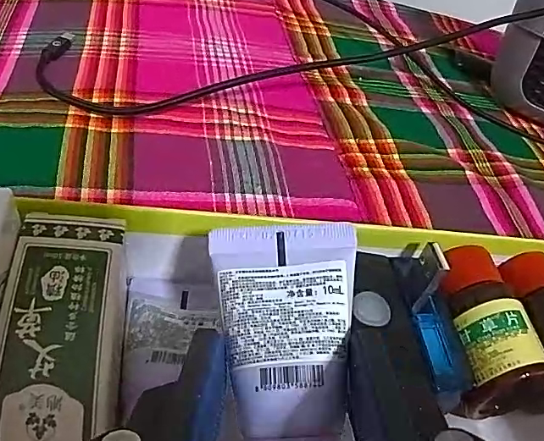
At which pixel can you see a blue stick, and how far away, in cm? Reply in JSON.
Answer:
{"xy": [433, 333], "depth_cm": 15.5}

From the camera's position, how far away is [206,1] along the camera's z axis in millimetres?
331

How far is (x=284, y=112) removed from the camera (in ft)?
0.855

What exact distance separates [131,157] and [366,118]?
128mm

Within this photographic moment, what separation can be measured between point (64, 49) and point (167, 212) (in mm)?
162

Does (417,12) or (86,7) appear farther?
(417,12)

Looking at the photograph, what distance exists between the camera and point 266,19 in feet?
1.078

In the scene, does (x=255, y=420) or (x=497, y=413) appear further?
(x=497, y=413)

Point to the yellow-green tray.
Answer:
(202,223)

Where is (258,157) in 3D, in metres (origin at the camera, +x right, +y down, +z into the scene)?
(-0.006, -0.028, 0.230)

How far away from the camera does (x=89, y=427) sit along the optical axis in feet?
0.336

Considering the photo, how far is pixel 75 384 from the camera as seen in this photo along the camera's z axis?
0.354 ft

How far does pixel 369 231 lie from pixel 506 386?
6.7 cm

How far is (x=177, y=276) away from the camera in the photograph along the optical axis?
0.167 meters

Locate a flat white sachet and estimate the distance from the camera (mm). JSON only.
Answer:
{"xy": [155, 333], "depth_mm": 152}

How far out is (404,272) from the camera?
0.555 feet

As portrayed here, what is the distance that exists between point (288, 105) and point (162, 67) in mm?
71

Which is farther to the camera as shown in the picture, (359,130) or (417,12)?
(417,12)

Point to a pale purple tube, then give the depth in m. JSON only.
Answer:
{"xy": [285, 316], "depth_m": 0.120}

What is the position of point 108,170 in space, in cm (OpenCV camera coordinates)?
(-6.6, -2.0, 20.2)

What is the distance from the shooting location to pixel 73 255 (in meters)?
0.132
